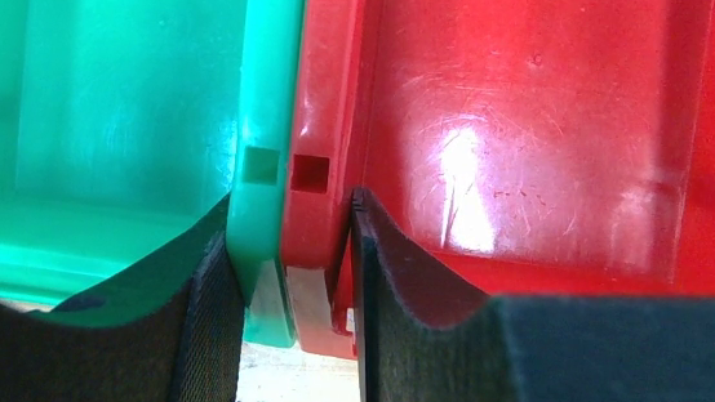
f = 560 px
the green bin located at column 132, row 18 distance along gripper axis (inches)	2.7
lateral correction for the green bin located at column 132, row 18	left
